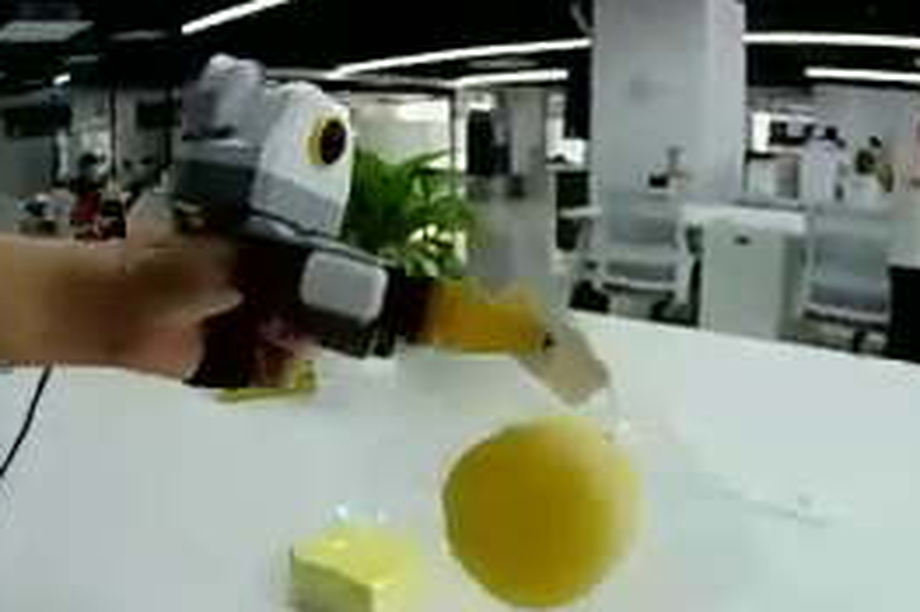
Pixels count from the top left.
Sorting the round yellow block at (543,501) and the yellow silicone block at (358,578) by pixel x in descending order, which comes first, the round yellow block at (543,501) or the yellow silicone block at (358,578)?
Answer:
The round yellow block
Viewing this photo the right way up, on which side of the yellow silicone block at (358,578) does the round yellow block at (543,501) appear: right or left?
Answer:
Right
